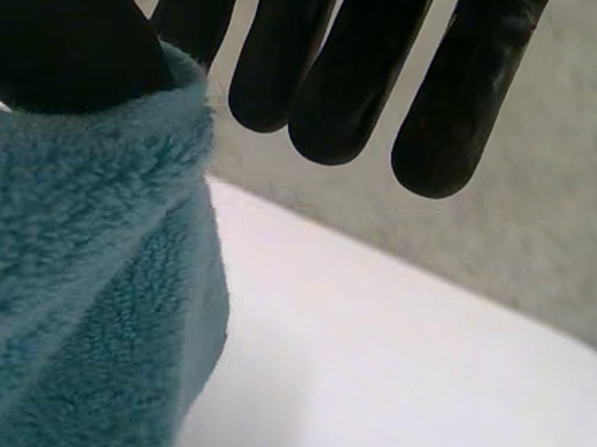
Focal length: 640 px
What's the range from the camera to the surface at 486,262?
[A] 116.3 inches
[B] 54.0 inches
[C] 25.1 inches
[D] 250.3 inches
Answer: [C]
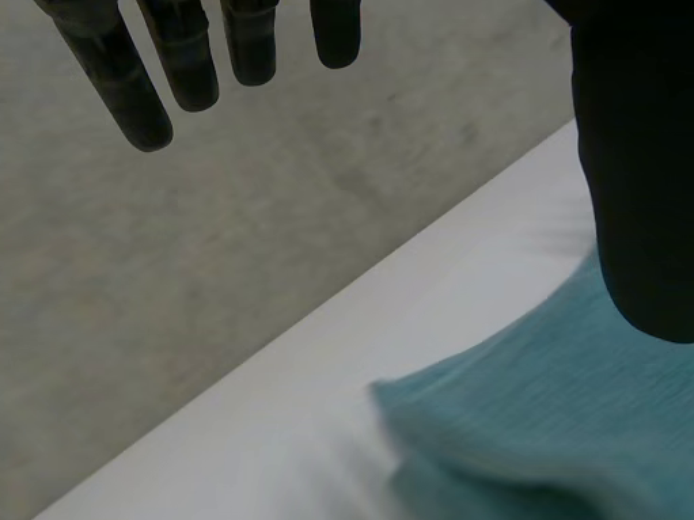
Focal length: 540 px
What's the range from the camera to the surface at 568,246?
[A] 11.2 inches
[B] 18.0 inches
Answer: [B]
